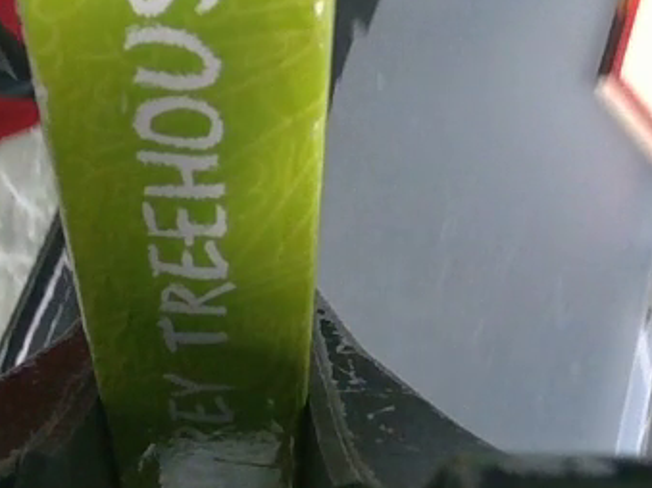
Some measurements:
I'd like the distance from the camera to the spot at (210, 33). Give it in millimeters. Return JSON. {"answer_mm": 62}
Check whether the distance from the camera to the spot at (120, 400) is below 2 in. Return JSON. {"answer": false}
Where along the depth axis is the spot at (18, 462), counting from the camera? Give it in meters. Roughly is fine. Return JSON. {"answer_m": 0.07}
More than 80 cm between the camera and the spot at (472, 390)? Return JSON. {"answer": false}
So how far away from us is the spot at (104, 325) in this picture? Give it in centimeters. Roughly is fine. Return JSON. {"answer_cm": 8}
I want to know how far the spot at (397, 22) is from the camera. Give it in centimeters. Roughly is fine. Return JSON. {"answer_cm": 52}
